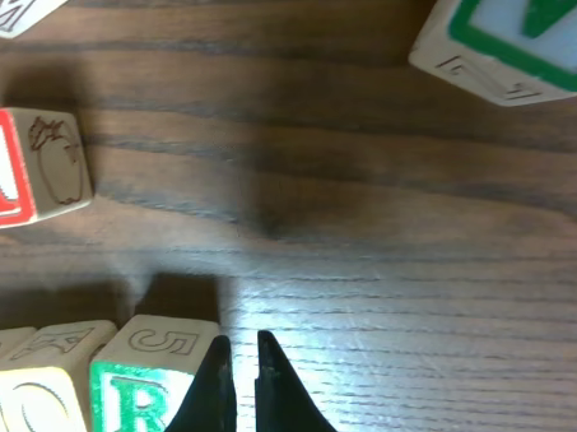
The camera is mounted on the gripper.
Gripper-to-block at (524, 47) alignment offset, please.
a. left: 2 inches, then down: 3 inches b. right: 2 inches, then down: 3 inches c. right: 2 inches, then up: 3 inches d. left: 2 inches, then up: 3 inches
c
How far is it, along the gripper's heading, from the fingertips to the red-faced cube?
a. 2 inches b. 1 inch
b
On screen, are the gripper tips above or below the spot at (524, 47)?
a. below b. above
a
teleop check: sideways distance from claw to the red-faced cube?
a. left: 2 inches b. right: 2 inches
a
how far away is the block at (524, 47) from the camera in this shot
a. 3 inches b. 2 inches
a
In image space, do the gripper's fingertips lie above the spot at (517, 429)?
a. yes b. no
a
